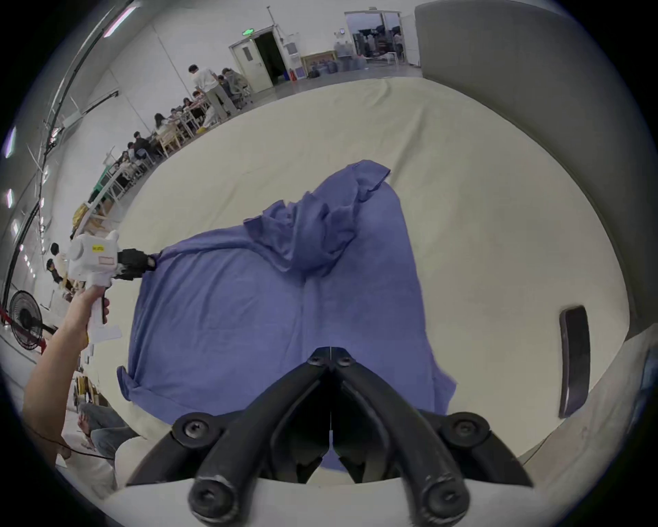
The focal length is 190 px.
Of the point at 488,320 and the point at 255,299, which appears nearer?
the point at 488,320

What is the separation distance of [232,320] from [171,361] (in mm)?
146

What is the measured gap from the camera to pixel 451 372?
155 mm

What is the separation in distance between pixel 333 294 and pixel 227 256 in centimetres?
19.0

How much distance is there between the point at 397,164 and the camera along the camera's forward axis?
30.3 centimetres

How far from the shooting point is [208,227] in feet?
1.124

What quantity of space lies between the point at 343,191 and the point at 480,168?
0.908ft

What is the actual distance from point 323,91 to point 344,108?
400mm

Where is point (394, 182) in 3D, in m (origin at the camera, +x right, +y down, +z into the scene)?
(0.105, -0.130, 0.284)

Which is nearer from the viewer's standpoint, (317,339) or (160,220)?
(317,339)

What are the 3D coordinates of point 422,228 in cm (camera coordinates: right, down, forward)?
(12.4, -4.7, 23.8)

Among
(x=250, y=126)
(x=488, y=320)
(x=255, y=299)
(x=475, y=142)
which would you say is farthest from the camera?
(x=250, y=126)

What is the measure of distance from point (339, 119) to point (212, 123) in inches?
183.78

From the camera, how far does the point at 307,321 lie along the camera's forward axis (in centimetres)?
21.1

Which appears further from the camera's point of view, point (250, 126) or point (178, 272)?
point (250, 126)

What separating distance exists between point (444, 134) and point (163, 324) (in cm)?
70.3

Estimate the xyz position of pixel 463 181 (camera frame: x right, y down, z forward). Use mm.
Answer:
(229, -139, 260)

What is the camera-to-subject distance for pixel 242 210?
337 millimetres

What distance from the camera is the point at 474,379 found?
0.471ft

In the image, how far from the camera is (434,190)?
262mm

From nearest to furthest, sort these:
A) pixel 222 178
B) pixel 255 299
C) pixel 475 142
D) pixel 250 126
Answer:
pixel 255 299 < pixel 475 142 < pixel 222 178 < pixel 250 126

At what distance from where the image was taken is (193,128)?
11.063ft

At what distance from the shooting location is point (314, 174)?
33.8 centimetres
